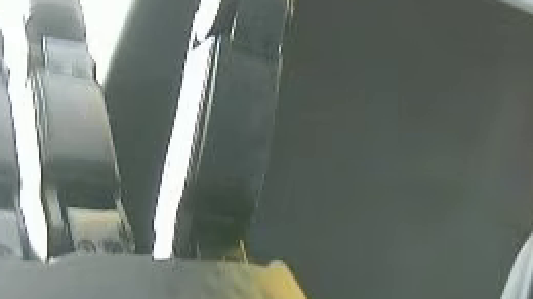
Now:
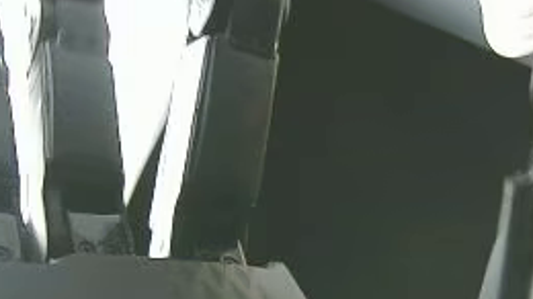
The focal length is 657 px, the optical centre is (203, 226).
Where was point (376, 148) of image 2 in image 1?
[309, 40]
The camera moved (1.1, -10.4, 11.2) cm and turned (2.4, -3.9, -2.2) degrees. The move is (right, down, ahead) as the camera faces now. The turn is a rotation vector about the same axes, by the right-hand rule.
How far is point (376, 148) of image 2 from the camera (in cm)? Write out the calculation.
In image 1: (309, 40)
Lens distortion: small
Without the rotation = (309, 40) rotated by (-2.4, 3.9, 2.2) degrees = (361, 72)
Disparity in y = 72 − 148 = -76 px
Pixels from centre = 72 − 226 = -154 px
Depth = (focal length × move down − pixels from centre × move ahead) ÷ disparity = (657 × (-10.4) − (-154) × 11.2) ÷ (-76) = (-6832.8 − (-1724.8)) ÷ (-76) = -5108 ÷ (-76) = 67.2 cm
